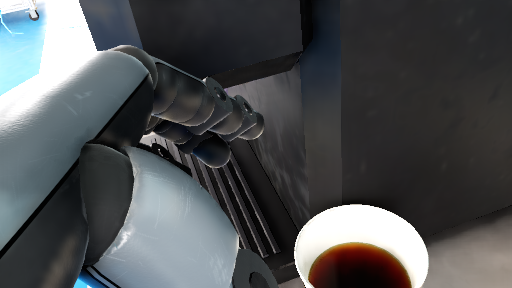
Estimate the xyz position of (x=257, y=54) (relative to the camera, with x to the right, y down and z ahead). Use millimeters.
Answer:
(1, -52, 255)

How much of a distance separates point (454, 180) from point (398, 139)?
9.1 centimetres

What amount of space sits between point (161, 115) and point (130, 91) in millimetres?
42

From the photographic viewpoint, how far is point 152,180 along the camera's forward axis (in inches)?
3.44

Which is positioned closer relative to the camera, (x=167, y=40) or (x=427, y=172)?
(x=167, y=40)

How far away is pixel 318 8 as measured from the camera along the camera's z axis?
0.859 ft

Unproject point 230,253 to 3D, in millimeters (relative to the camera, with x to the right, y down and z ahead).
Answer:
(-6, 25, 98)

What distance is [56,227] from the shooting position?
6.9 centimetres

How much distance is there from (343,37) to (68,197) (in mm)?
224

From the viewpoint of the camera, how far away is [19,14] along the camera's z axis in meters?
3.734

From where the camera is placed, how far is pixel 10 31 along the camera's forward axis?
131.55 inches

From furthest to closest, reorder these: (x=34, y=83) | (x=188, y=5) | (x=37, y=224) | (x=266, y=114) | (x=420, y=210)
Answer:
(x=266, y=114)
(x=420, y=210)
(x=188, y=5)
(x=34, y=83)
(x=37, y=224)

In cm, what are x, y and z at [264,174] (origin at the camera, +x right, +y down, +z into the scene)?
(1.0, 3.6, 51.2)

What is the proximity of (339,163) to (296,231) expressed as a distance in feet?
0.439

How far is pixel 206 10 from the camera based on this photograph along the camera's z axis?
0.758ft

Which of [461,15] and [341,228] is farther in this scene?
[341,228]

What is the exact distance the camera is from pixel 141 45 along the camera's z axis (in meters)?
0.231

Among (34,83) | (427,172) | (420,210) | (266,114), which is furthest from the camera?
(266,114)

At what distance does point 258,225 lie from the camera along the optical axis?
0.451 meters

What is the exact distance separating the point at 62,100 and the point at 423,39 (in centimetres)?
25.6

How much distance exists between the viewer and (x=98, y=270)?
0.084m

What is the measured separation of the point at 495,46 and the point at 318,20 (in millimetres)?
140

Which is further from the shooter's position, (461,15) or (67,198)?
(461,15)
